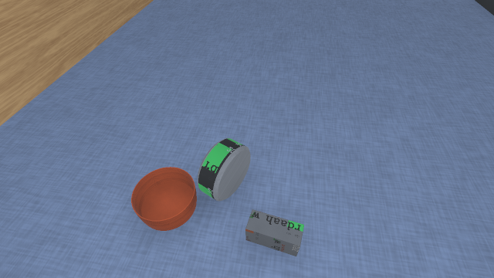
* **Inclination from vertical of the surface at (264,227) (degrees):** 90 degrees
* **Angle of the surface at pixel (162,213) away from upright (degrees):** 90 degrees
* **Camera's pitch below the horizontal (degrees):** 46 degrees
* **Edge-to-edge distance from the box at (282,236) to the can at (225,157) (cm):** 4.6cm
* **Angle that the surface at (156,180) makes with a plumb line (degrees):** 6 degrees
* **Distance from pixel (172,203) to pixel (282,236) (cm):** 16.6cm
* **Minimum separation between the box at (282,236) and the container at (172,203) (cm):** 8.0cm
